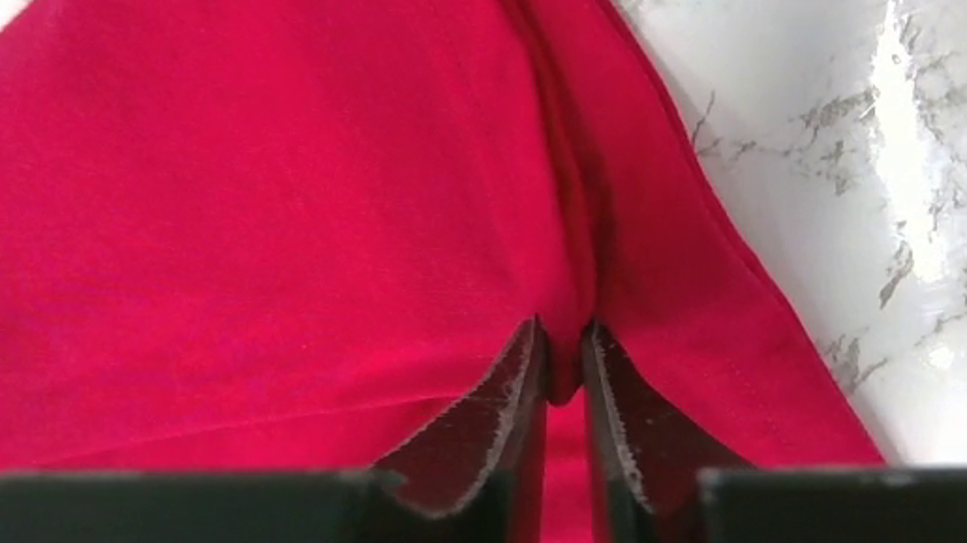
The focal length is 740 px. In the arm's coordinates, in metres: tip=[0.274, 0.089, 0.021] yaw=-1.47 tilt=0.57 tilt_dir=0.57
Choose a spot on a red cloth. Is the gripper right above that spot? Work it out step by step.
Red cloth: at (327, 123)
Going straight down, the gripper lands at: (568, 331)
Error right in the image ≈ -0.053 m
Error up in the image ≈ 0.040 m
Image right, in the arm's axes = (cos(yaw), sin(yaw)) = (cos(-1.47), sin(-1.47)) = (0.101, -0.995)
Image up, in the arm's axes = (-sin(yaw), cos(yaw)) = (0.995, 0.101)
Move = error right × image right + error up × image up = -0.053 × (0.101, -0.995) + 0.040 × (0.995, 0.101) = (0.034, 0.057) m
New position = tip + move = (0.274, 0.089) + (0.034, 0.057) = (0.308, 0.146) m
Distance to move = √(0.034² + 0.057²) = 0.066 m
Lined up (within 0.02 m)? 0.066 ≥ 0.02, so no
